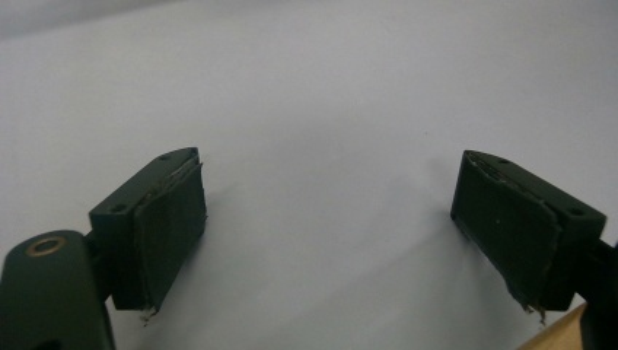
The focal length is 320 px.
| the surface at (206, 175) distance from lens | 0.113 m |
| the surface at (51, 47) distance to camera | 0.151 m |
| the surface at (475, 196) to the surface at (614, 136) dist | 0.094 m |
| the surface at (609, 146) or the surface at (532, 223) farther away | the surface at (609, 146) |
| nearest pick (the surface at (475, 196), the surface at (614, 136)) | the surface at (475, 196) |
